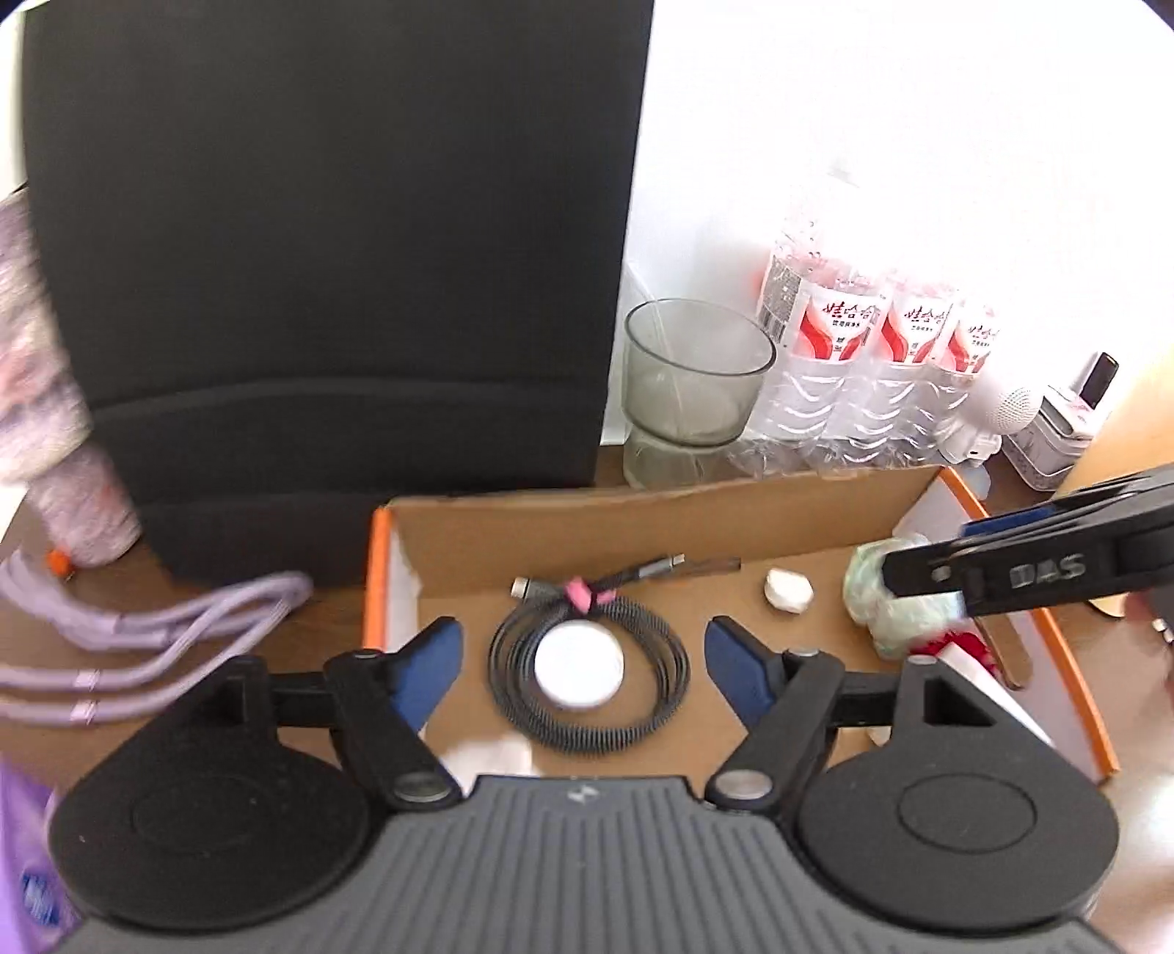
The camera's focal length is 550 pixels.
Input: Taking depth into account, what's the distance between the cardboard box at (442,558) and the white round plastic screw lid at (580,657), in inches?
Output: They're about 3.2 inches apart.
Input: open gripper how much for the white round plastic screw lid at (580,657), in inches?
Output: Somewhere near 1.6 inches.
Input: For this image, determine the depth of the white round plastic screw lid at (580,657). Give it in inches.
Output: The depth is 9.8 inches.
